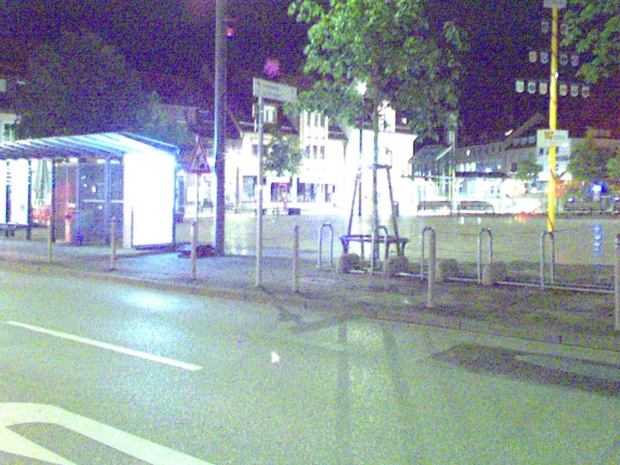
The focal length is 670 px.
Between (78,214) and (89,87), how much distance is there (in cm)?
1592

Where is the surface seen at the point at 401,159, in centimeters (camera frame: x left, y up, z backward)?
(-881, 705, -6638)

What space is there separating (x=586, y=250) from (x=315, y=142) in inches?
1687

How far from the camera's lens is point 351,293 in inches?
372

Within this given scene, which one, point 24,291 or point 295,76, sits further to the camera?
point 295,76

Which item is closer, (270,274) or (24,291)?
(24,291)

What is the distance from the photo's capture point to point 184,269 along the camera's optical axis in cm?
1191

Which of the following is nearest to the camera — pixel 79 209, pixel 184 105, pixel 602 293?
pixel 602 293

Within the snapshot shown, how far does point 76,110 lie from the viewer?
30454 millimetres

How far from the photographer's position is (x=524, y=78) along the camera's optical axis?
23500 mm

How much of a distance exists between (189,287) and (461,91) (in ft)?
18.2

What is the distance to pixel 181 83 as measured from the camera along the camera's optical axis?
175ft

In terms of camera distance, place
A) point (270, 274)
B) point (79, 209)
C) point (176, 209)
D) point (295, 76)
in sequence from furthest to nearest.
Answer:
point (295, 76) → point (79, 209) → point (176, 209) → point (270, 274)

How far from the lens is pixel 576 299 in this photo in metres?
8.88

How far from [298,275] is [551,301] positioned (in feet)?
13.0

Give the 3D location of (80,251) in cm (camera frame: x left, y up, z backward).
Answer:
(551, -45, -1551)

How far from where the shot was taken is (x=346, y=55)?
12.3m

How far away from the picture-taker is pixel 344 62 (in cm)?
1248

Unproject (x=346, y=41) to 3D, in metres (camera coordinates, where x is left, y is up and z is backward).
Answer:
(-0.58, 3.05, -10.90)

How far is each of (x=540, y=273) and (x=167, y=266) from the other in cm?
650

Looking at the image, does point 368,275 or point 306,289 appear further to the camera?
point 368,275

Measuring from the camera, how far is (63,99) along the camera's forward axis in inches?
1247

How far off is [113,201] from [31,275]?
6.58 metres
